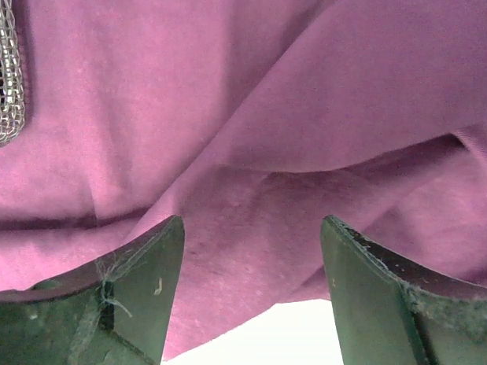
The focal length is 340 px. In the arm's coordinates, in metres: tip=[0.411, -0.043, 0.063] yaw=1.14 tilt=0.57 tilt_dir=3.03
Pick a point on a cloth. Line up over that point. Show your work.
Cloth: at (258, 109)
Spot straight below the gripper: (269, 184)
Gap right in the image ≈ -0.005 m
Gap up in the image ≈ 0.043 m
Image right, in the arm's axes = (cos(yaw), sin(yaw)) = (cos(1.14), sin(1.14)) = (0.418, 0.909)
Image up, in the arm's axes = (-sin(yaw), cos(yaw)) = (-0.909, 0.418)
Move = gap right × image right + gap up × image up = -0.005 × (0.418, 0.909) + 0.043 × (-0.909, 0.418) = (-0.041, 0.013) m
Target = tip + move = (0.411, -0.043) + (-0.041, 0.013) = (0.370, -0.030) m
Distance to move = √((-0.041)² + 0.013²) = 0.043 m
Already lined up (within 0.02 m)? 0.043 ≥ 0.02, so no
